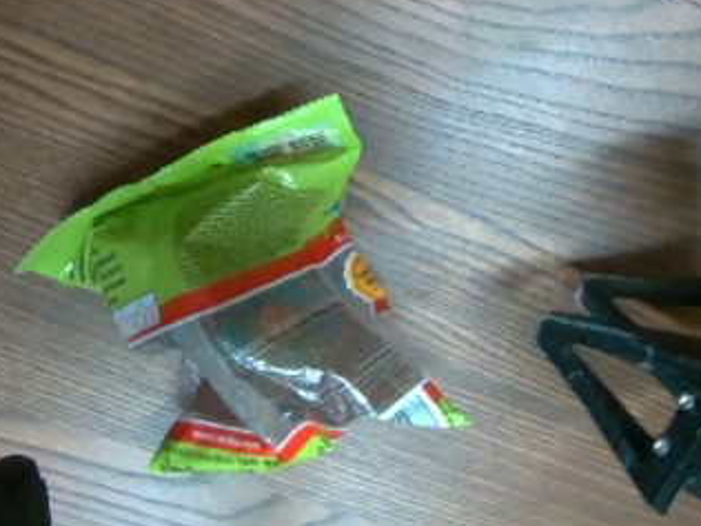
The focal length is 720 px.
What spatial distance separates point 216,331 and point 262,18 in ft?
0.428

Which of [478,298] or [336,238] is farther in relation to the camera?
[478,298]

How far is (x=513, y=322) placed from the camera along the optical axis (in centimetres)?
33.6

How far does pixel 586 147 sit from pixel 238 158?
15.2 centimetres

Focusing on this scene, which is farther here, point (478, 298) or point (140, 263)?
point (478, 298)

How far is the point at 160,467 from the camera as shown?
32.2 cm

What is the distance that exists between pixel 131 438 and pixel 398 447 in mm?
125

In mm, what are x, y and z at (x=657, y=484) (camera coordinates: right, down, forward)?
(109, 78, 246)

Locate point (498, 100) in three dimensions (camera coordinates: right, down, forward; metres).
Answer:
(0.065, -0.070, 0.308)

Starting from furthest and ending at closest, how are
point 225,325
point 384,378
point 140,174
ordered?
point 140,174, point 384,378, point 225,325

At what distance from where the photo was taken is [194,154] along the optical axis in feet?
0.945

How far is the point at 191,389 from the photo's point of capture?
1.120 feet

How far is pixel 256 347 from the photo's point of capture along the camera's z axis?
26.7 cm

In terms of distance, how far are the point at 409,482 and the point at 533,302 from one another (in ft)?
0.358

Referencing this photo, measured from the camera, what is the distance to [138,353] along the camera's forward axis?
1.106 ft

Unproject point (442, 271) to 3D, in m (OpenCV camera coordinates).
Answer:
(0.043, 0.004, 0.329)

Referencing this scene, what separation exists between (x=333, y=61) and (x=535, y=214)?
11.2 centimetres

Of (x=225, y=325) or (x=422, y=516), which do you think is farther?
(x=422, y=516)

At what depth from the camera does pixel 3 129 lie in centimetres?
30.9

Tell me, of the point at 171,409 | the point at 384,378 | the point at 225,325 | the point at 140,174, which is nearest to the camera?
the point at 225,325

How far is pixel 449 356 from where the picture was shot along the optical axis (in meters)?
0.340

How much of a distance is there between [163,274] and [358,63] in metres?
0.119

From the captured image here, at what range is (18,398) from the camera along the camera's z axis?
342 millimetres
